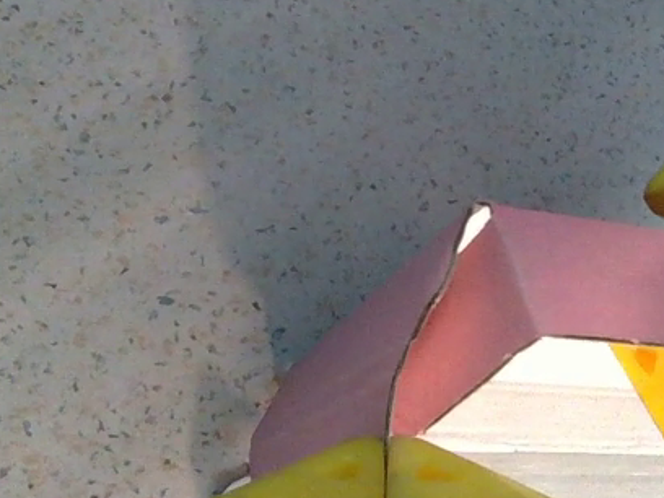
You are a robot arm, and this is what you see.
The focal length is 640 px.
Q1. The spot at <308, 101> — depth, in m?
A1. 0.227m.

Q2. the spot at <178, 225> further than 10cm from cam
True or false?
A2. True.

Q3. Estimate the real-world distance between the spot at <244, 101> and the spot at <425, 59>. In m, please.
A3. 0.072m.

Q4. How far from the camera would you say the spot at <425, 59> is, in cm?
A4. 24.1cm.

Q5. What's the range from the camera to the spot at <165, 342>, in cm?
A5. 20.8cm.

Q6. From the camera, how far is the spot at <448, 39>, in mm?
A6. 244mm.

